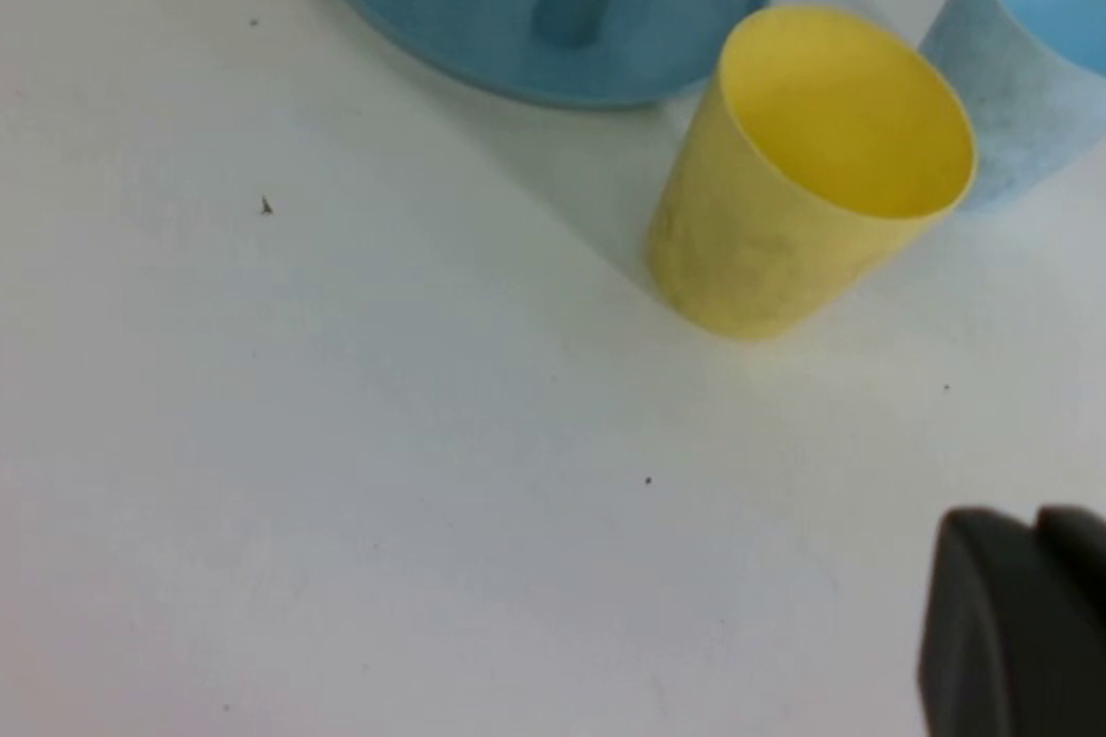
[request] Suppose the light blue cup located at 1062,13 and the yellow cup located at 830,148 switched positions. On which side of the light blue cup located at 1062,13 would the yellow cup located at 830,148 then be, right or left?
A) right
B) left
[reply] A
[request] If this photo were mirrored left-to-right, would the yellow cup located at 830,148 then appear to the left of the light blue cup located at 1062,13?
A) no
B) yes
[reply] A
